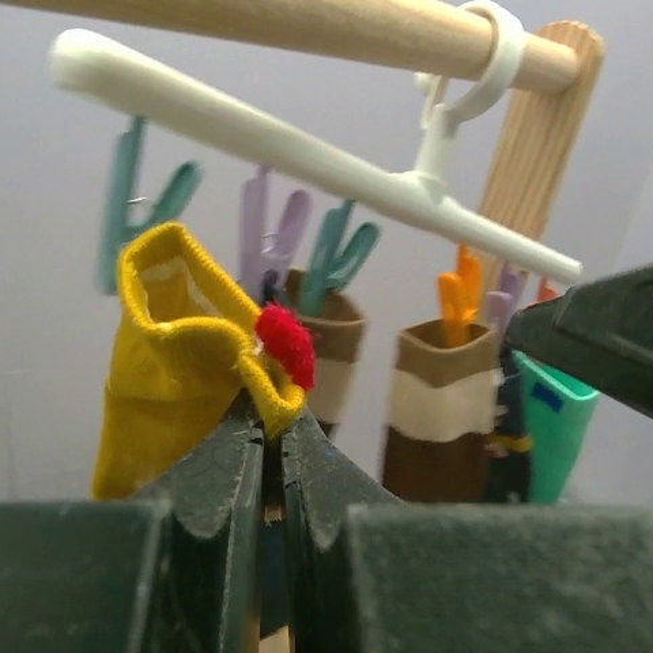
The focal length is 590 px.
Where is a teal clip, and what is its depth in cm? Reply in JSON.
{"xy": [329, 272], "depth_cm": 29.1}
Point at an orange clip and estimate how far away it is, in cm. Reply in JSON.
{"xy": [459, 285], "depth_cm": 35.4}
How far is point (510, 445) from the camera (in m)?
0.39
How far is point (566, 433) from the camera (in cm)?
41.2
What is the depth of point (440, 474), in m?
0.40
